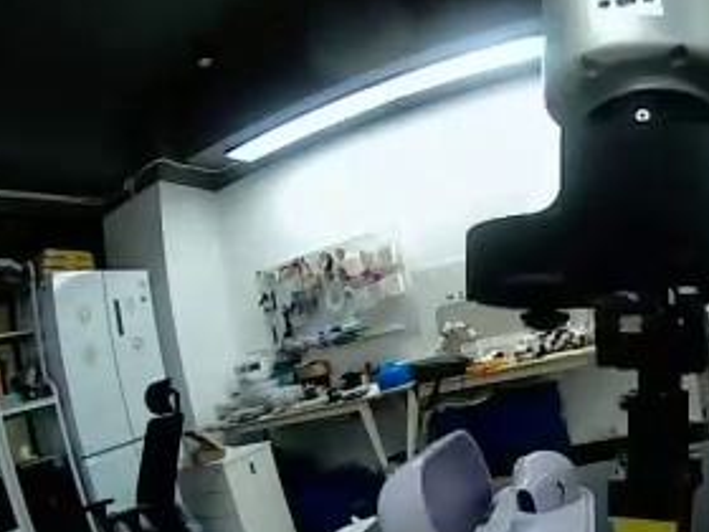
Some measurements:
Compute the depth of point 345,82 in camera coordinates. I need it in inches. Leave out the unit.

126.6

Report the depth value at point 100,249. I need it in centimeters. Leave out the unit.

400.4

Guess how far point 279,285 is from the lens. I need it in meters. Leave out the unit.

3.805

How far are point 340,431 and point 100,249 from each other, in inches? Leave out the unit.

97.1

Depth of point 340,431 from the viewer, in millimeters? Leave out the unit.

3221

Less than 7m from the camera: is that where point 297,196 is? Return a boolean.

true

